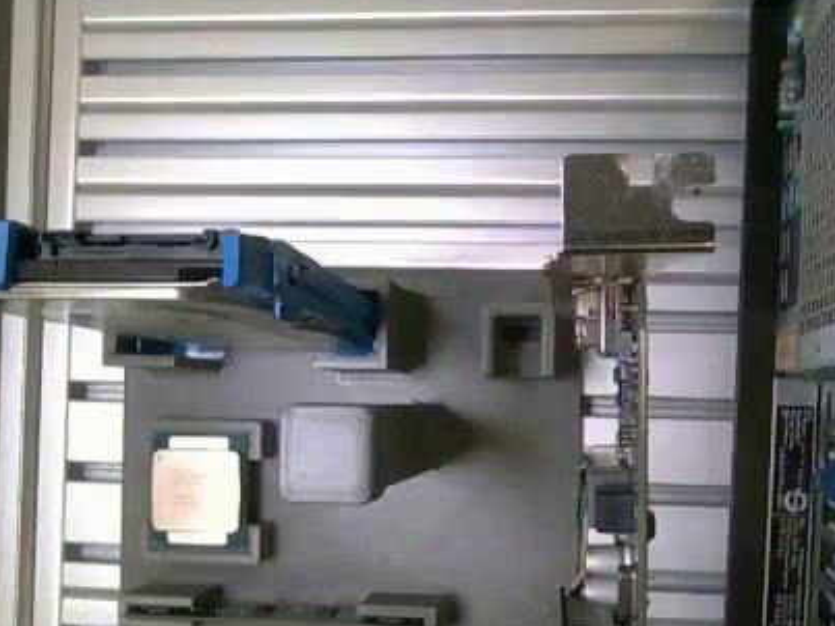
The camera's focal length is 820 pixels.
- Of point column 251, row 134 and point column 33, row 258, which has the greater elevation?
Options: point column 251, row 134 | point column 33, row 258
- point column 33, row 258
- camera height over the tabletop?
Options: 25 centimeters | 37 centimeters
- 37 centimeters
